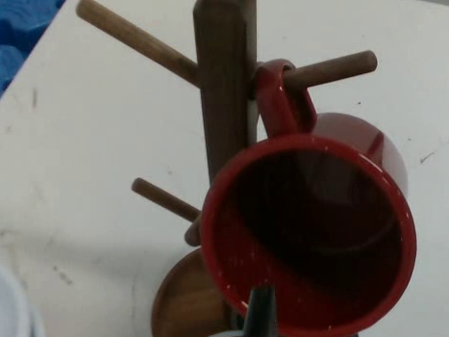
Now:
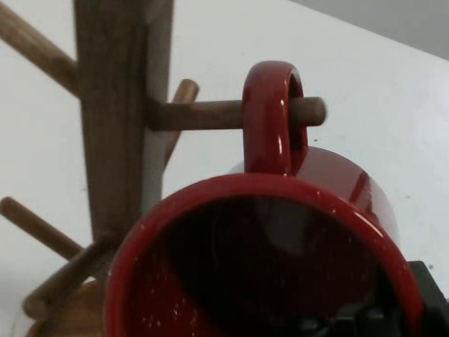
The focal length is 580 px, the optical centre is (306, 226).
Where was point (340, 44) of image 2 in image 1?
[371, 17]
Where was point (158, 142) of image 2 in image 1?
[252, 107]
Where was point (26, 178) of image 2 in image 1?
[128, 177]
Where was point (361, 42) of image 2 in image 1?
[390, 12]
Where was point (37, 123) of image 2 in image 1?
[128, 131]
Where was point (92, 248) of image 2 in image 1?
[214, 195]
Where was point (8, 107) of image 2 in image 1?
[102, 122]
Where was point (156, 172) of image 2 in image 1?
[252, 130]
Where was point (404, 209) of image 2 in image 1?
out of view
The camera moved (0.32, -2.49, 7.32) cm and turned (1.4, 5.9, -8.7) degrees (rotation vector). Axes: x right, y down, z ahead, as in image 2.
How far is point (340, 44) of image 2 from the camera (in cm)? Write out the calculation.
Match in image 1: (371, 17)
Lens distortion: small
Without the rotation = (371, 17) rotated by (-1.4, -5.9, 8.7) degrees = (340, 42)
Disparity in y = 42 - 44 = -2 px, too small to triangulate
Estimated depth ≈ 64.6 cm
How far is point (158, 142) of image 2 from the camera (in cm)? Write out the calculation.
Match in image 1: (252, 107)
Lens distortion: small
Without the rotation = (252, 107) rotated by (-1.4, -5.9, 8.7) degrees = (209, 109)
Disparity in x = 209 - 158 = 51 px
Pixels from centre = 209 - 306 = -97 px
Depth = (focal length · move right - pixels from centre · move ahead) / disparity = (580 · 0.32 - (-97) · 7.32) / 51 = (185.6 - (-710.04)) / 51 = 895.64 / 51 = 17.6 cm
